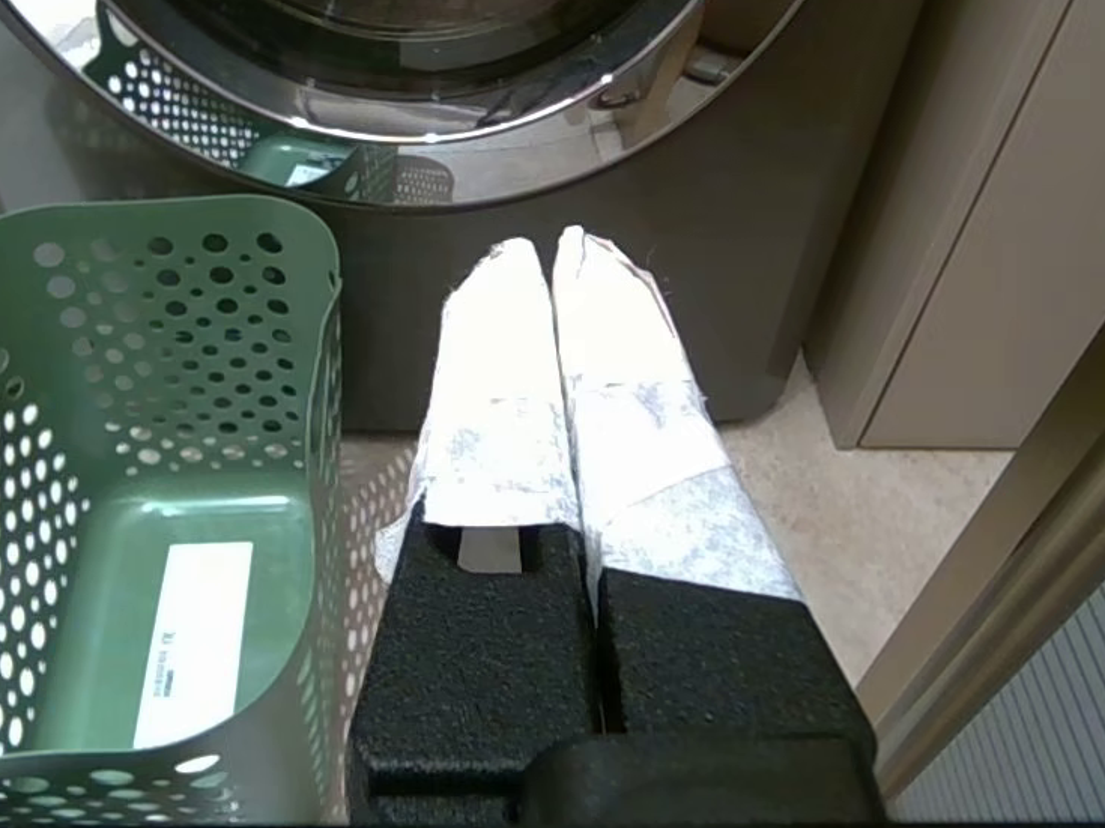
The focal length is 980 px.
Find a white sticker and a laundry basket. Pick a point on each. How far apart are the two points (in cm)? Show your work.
White sticker: at (187, 704), depth ≈ 72.0 cm
Laundry basket: at (47, 631), depth ≈ 73.6 cm
Difference in the image plane ≈ 12.1 cm
Depth difference = 73.6 - 72.0 = 1.6 cm
Distance = √(difference in the image plane² + depth difference²) = √(12.1² + 1.6²) = 12.2 cm
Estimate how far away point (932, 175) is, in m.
0.699
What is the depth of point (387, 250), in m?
0.745
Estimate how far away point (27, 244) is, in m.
0.674
